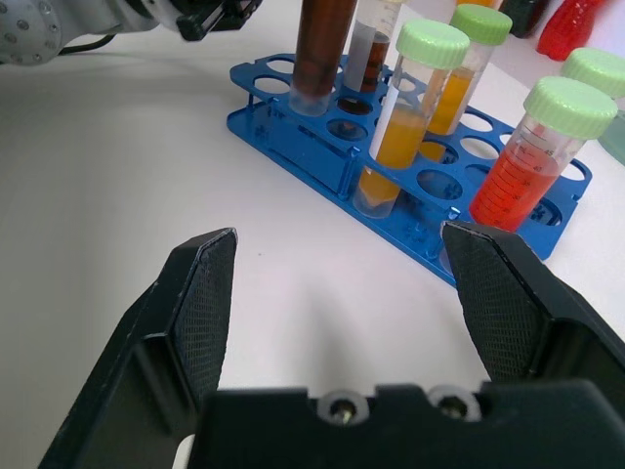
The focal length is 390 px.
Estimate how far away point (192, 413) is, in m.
0.07
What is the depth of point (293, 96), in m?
0.25
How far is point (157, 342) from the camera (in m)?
0.06
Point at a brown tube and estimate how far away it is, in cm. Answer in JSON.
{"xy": [326, 19], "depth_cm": 20.7}
